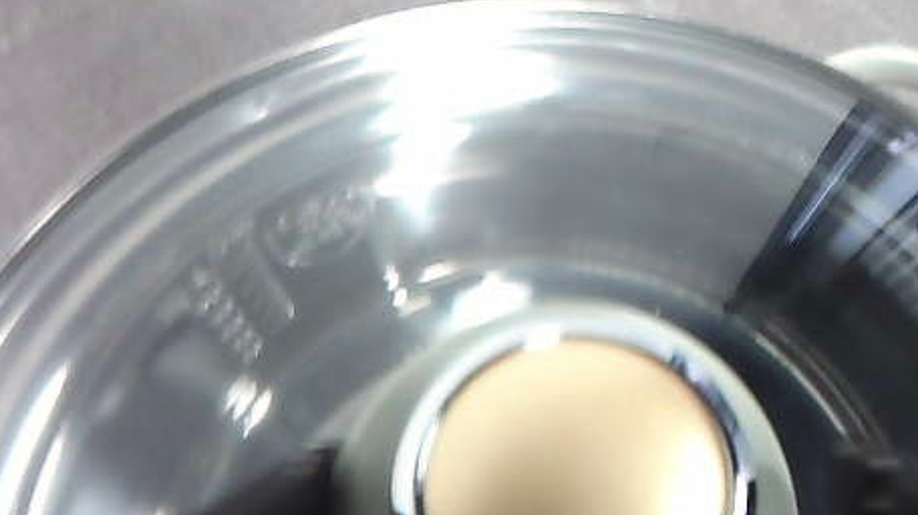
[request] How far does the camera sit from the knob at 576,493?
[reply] About 4.6 inches
